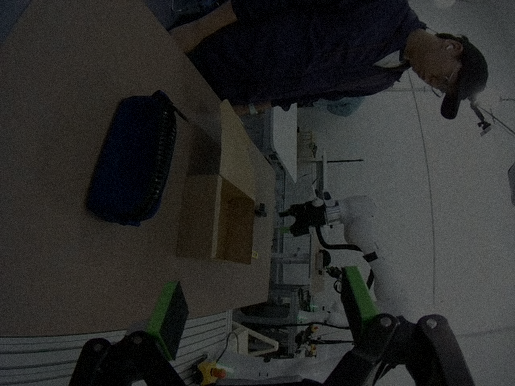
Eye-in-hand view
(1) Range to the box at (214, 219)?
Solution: 59 centimeters
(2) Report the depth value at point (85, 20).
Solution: 34 centimeters
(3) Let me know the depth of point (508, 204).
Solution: 321 centimeters
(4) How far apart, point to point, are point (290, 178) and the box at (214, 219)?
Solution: 119 centimeters
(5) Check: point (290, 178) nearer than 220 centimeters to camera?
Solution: Yes
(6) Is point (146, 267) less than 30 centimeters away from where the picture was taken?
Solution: No
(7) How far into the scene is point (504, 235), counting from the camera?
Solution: 316 centimeters
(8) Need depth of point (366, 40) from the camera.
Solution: 68 centimeters
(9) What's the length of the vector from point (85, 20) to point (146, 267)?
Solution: 44 centimeters
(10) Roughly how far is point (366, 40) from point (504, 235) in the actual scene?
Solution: 424 centimeters
